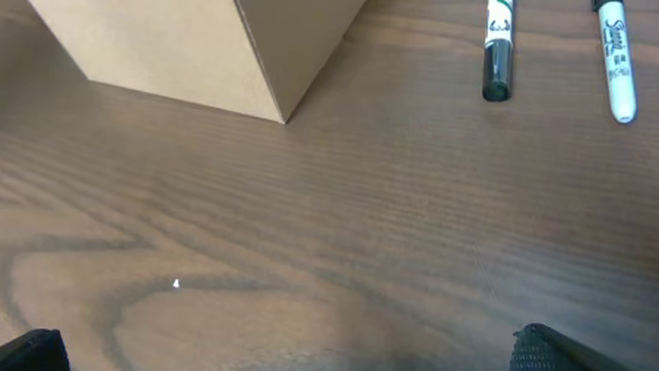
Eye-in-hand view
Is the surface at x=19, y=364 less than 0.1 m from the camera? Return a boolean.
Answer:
true
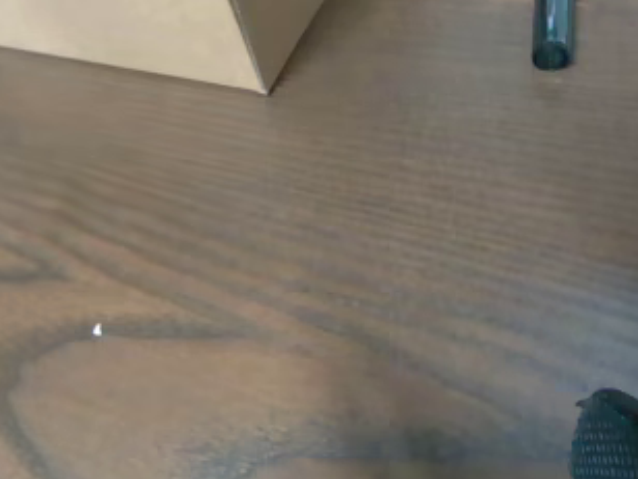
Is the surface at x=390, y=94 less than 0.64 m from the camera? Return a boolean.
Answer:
true
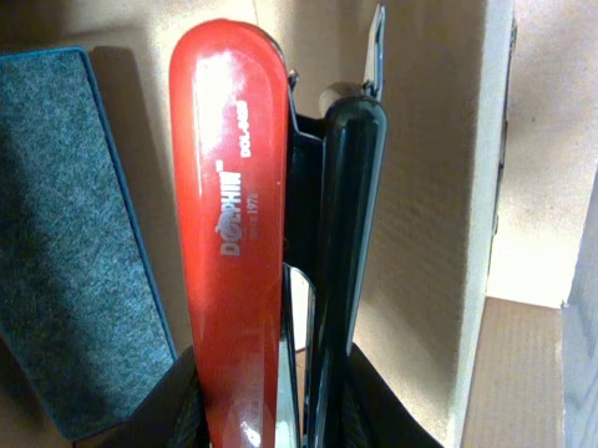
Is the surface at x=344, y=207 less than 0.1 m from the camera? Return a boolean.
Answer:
true
